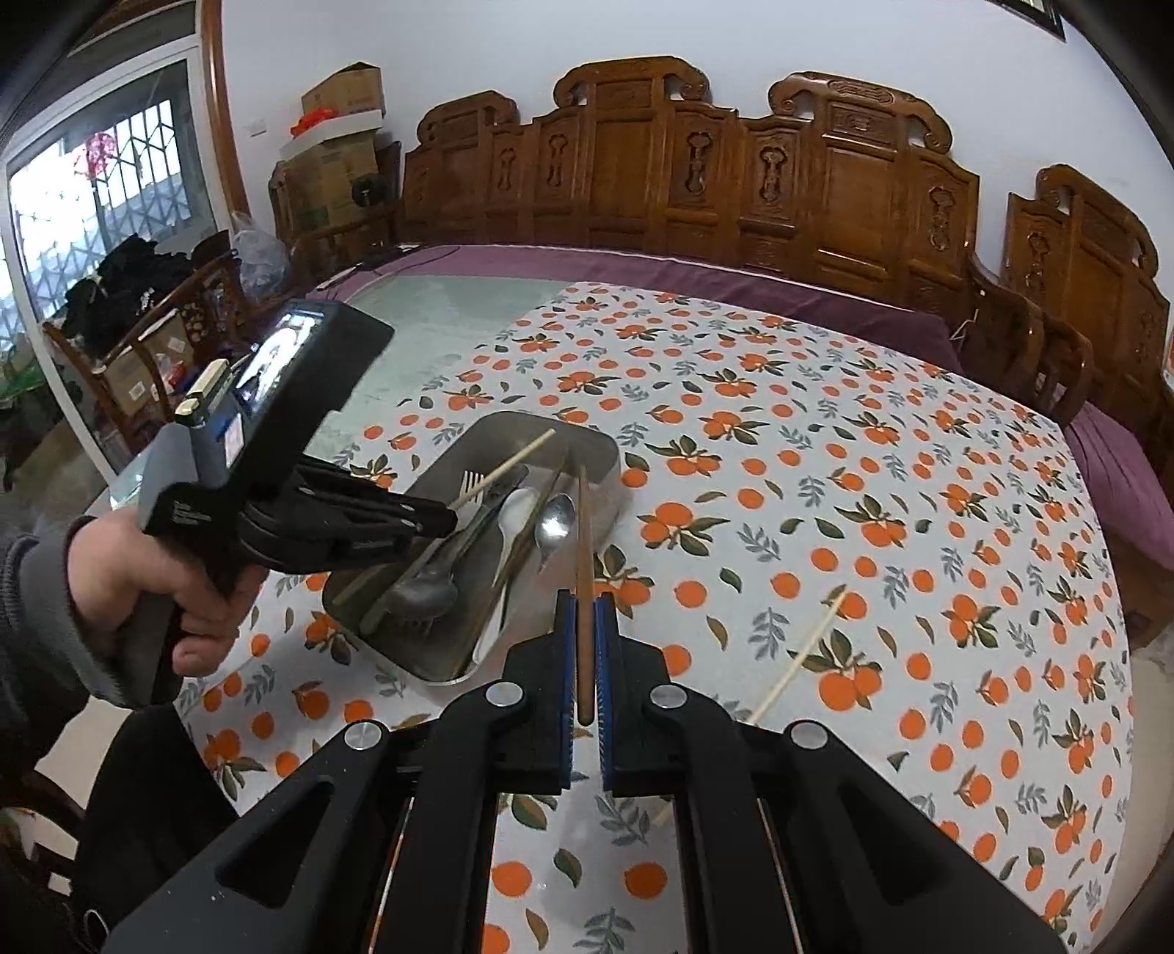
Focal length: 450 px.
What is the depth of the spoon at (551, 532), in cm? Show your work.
Real span: about 4.7 cm
Edge pixels: (540, 555), (569, 496)
Span in the image = sqrt((569 - 540)^2 + (555 - 496)^2) = 66 px
Depth = focal length * real span / span in the image = 450 * 4.7 / 66 = 32.0 cm
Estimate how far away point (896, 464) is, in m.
0.356
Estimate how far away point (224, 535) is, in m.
0.124
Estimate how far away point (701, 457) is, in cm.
38.1
